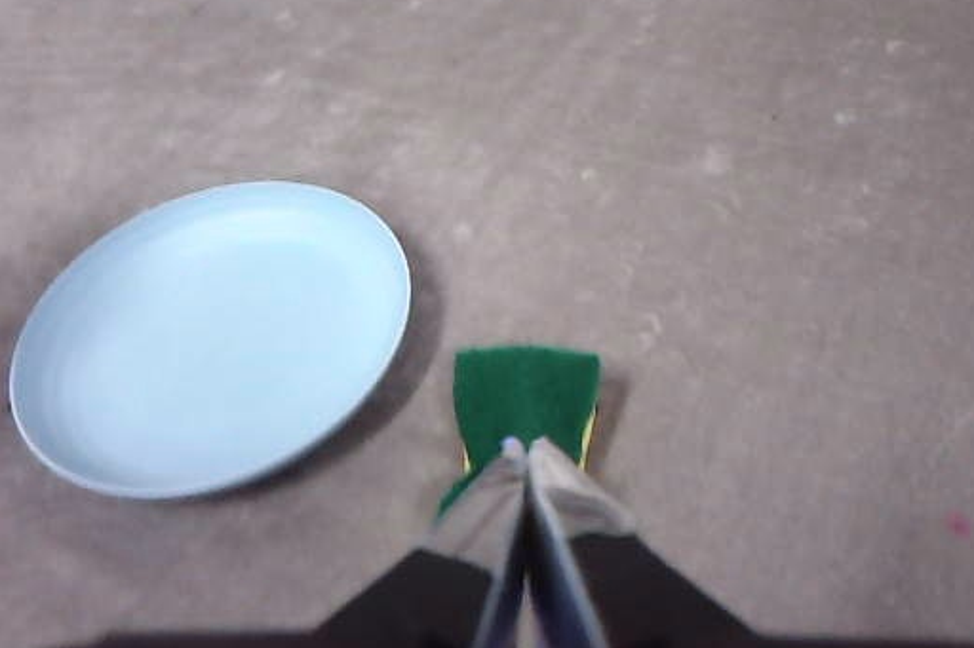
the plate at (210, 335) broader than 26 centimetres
no
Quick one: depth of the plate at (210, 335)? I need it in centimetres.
45.0 centimetres
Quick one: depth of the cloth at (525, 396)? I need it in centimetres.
37.6 centimetres
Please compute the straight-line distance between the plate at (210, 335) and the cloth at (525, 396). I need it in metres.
0.183 metres
